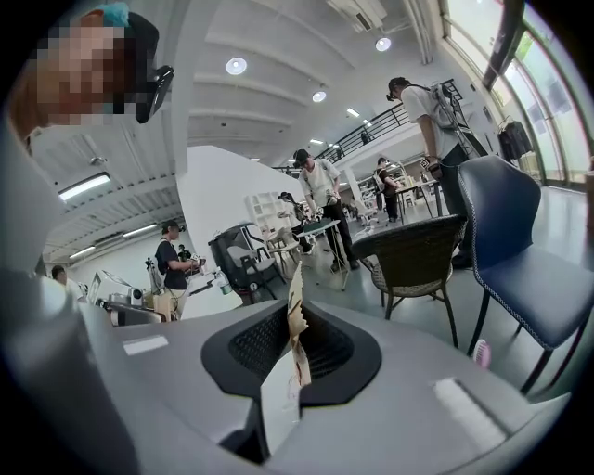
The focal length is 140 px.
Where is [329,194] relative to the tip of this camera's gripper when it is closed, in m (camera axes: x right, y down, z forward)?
(0.378, -0.504, 1.485)

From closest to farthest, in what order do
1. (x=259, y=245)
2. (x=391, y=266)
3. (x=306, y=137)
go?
(x=391, y=266) → (x=259, y=245) → (x=306, y=137)

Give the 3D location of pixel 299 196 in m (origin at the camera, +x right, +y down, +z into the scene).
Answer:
(0.042, -1.251, 4.701)

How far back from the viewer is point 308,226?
141.8cm

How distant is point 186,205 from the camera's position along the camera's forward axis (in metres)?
2.086

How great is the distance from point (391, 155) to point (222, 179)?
564.1cm

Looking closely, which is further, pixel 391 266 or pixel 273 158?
pixel 273 158

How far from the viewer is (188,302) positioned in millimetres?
930

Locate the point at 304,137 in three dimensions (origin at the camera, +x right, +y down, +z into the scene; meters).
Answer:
(0.288, -4.038, 5.318)

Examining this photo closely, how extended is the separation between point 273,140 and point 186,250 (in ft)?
17.709

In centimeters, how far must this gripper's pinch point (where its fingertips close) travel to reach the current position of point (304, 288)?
167.2

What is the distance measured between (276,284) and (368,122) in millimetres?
5983

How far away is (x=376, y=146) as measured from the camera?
4.091 m

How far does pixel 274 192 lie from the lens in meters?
3.928

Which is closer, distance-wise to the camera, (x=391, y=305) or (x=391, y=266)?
(x=391, y=266)

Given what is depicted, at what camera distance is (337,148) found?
538.9cm

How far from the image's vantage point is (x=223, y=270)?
7.376ft

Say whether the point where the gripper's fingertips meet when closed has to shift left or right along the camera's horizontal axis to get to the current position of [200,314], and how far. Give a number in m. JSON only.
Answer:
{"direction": "left", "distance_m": 0.615}

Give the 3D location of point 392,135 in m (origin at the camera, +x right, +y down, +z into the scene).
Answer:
(3.072, -3.177, 3.564)

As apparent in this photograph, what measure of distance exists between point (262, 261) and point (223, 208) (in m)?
1.646

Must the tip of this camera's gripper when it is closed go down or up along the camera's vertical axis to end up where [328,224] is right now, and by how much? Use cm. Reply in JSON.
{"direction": "up", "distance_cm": 14.3}

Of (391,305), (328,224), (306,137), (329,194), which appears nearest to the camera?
(391,305)

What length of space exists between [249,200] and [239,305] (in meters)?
2.971

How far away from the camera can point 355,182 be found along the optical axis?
486.8cm

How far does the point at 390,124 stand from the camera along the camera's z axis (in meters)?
3.529

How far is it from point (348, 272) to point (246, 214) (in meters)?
2.505

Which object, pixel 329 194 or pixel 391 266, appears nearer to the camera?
pixel 391 266
